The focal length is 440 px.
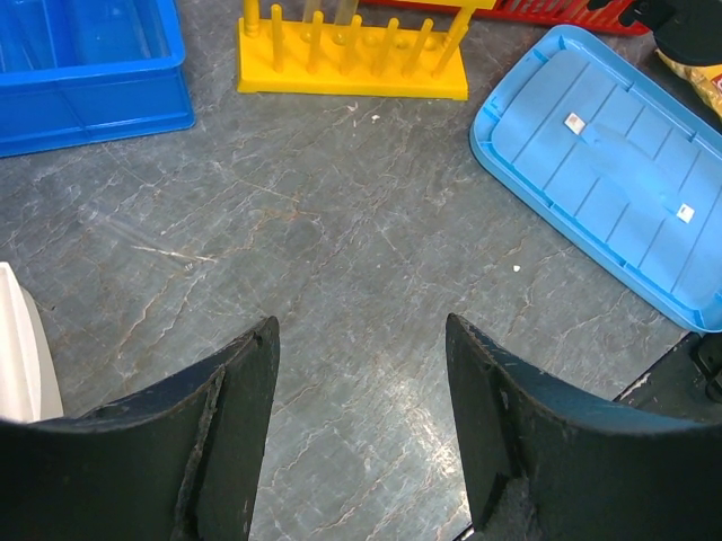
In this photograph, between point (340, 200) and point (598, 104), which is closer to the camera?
point (340, 200)

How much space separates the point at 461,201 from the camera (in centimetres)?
43.4

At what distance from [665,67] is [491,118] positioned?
282 millimetres

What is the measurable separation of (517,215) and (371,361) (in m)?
0.209

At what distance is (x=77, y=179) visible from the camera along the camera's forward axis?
363 mm

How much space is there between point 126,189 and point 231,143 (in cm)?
9.8

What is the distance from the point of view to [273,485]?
1.080ft

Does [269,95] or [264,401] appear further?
[269,95]

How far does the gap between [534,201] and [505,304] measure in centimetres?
11.0

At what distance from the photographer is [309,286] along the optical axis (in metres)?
0.378

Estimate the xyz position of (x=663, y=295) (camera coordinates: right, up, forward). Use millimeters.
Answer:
(303, -25, 448)

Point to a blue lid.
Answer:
(609,168)

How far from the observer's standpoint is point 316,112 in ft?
1.408

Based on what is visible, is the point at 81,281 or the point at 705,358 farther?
the point at 705,358

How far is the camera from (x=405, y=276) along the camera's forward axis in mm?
399

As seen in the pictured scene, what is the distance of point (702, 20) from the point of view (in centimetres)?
23.7

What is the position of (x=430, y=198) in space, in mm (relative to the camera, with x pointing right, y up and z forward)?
(60, 70, 427)

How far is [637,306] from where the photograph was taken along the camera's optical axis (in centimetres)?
44.2
